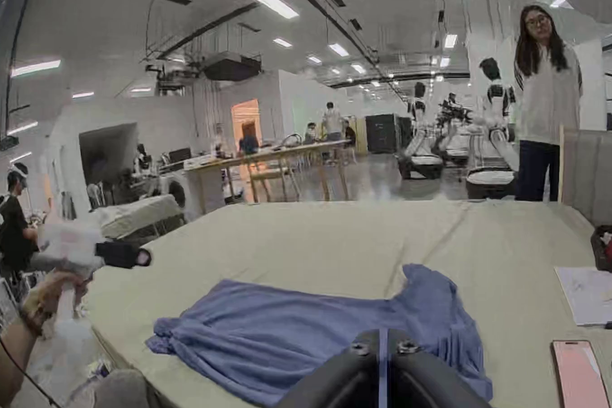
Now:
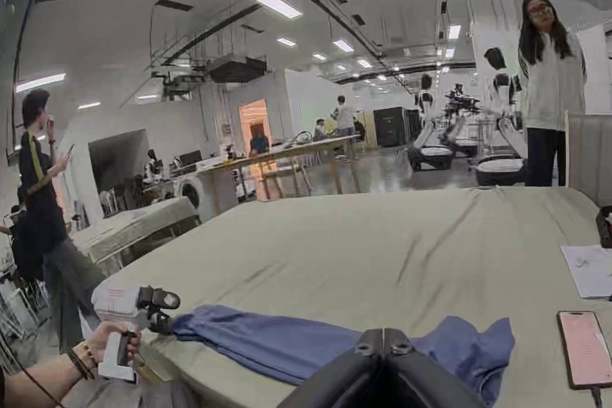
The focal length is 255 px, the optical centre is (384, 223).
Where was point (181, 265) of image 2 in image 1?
[161, 268]
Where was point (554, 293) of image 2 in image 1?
[548, 318]
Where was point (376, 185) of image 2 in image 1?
[366, 193]
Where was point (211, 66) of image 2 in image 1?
[205, 62]
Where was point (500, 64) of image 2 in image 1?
[495, 75]
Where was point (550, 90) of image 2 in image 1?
[545, 103]
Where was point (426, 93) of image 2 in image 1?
[419, 101]
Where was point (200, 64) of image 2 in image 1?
[195, 60]
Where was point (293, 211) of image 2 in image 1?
[278, 217]
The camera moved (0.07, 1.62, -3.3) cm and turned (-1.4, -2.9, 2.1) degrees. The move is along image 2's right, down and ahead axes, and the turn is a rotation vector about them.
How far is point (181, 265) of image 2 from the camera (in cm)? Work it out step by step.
Same point in image 1: (161, 268)
Lens distortion: too large to triangulate
Estimated depth ≈ 75.4 cm
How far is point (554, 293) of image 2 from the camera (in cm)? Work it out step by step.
Same point in image 1: (548, 318)
Lens distortion: too large to triangulate
Estimated depth ≈ 42.1 cm
